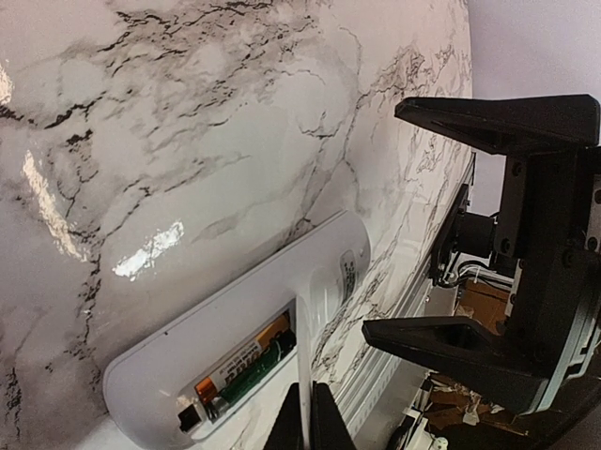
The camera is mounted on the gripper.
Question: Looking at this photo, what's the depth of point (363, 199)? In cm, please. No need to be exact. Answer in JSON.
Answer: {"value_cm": 19}

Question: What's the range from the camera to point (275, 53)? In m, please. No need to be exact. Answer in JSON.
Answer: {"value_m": 0.10}

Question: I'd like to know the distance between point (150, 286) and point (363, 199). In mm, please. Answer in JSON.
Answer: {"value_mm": 135}

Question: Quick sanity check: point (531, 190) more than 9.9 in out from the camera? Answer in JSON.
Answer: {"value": false}

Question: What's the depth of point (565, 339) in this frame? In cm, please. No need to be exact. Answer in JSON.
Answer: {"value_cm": 9}

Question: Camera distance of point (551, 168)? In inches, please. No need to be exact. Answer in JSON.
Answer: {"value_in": 5}

